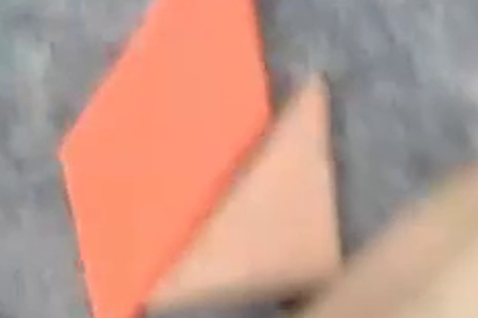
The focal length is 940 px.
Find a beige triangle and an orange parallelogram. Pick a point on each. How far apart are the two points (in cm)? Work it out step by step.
Beige triangle: at (257, 230), depth ≈ 16.1 cm
Orange parallelogram: at (170, 124), depth ≈ 15.6 cm
Offset across the image ≈ 2.3 cm
Depth offset = 16.1 - 15.6 = 0.5 cm
Straight-line distance = √(offset across the image² + depth offset²) = √(2.3² + 0.5²) = 2.4 cm
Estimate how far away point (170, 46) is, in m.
0.15
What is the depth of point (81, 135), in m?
0.16
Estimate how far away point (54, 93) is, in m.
0.16
